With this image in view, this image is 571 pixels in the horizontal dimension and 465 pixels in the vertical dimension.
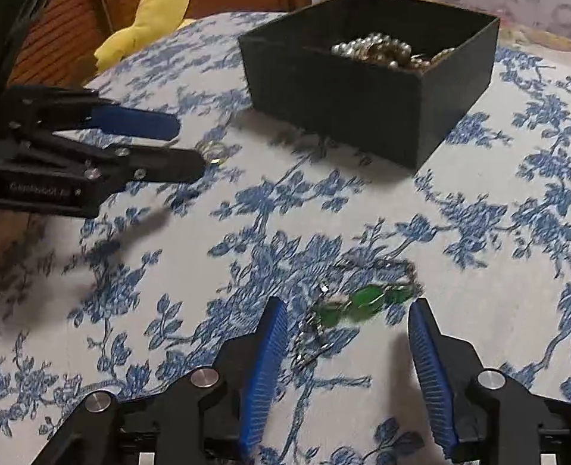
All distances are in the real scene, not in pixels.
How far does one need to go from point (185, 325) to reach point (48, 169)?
8.6 cm

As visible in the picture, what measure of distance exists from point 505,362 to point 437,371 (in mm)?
57

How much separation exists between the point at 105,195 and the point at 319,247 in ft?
0.317

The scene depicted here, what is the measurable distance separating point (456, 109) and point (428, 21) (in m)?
0.094

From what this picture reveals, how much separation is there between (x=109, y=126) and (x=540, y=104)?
0.972 ft

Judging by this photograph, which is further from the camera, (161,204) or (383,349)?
(161,204)

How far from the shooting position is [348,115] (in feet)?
0.618

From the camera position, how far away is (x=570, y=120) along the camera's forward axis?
0.189 metres

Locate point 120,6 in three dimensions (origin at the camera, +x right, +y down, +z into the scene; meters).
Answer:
(-0.447, -0.555, 0.736)

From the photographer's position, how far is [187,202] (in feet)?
0.656

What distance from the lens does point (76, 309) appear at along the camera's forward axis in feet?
0.545

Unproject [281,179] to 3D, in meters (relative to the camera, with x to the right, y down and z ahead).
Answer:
(-0.002, -0.028, 0.197)

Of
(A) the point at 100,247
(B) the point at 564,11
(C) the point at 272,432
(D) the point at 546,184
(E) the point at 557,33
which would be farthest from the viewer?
(E) the point at 557,33

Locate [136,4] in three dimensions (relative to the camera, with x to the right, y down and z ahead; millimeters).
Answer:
(-419, -579, 772)

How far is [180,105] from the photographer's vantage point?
11.04 inches

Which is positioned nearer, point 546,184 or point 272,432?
point 272,432

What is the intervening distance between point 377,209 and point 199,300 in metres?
0.092

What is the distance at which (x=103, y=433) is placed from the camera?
59 millimetres

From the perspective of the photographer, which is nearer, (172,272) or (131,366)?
(131,366)

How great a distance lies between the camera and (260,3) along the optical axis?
112.2 cm

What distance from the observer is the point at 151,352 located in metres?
0.144

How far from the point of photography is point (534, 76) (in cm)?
23.1

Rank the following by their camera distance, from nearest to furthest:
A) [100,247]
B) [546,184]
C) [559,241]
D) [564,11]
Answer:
[559,241] < [546,184] < [100,247] < [564,11]
